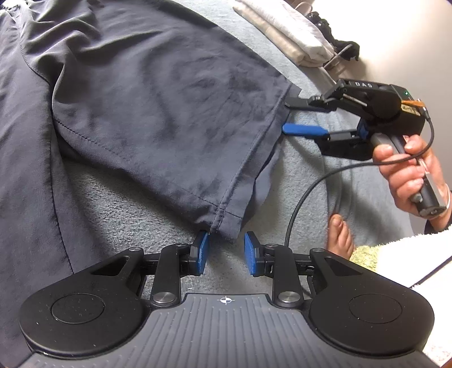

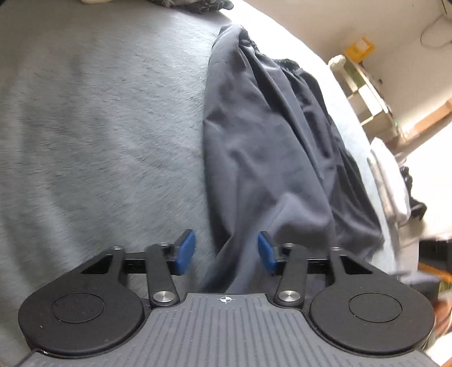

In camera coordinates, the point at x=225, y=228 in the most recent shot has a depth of 6.6 inches.
